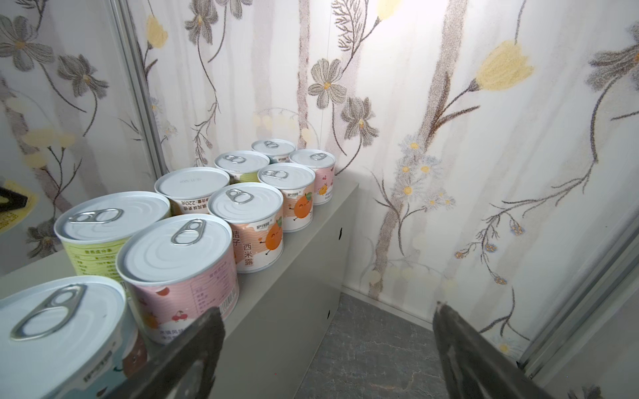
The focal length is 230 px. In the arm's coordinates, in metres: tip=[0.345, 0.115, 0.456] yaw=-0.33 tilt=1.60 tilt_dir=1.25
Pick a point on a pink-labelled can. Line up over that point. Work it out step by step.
Pink-labelled can: pixel (318, 160)
Where the gripper would land: (317, 383)
Gap right in the image: about -0.010 m
Gap up in the image: about 0.283 m
Image right, in the arm's axes = (cos(yaw), sin(yaw)) = (cos(-0.33), sin(-0.33)) = (0.946, -0.324)
Image up, in the arm's axes = (-sin(yaw), cos(yaw)) = (0.324, 0.946)
Move = gap right * image right + gap up * image up = -0.010 * (0.946, -0.324) + 0.283 * (0.324, 0.946) = (0.082, 0.271) m
New position = tip + move = (0.345, 0.115) + (0.082, 0.271) = (0.427, 0.386) m
Distance to move = sqrt(0.082^2 + 0.271^2) = 0.283 m
Lined up before moving (within 0.02 m)? 0.283 >= 0.02, so no
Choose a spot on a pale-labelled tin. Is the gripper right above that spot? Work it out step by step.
Pale-labelled tin: pixel (247, 204)
Where the gripper would land: (317, 383)
Gap right in the image: about -0.079 m
Gap up in the image: about 0.143 m
Image right, in the arm's axes = (cos(yaw), sin(yaw)) = (cos(-0.33), sin(-0.33)) = (0.946, -0.324)
Image up, in the arm's axes = (-sin(yaw), cos(yaw)) = (0.324, 0.946)
Move = gap right * image right + gap up * image up = -0.079 * (0.946, -0.324) + 0.143 * (0.324, 0.946) = (-0.028, 0.161) m
New position = tip + move = (0.345, 0.115) + (-0.028, 0.161) = (0.317, 0.276) m
Distance to move = sqrt((-0.028)^2 + 0.161^2) = 0.163 m
Lined up (within 0.02 m)? 0.163 >= 0.02, so no
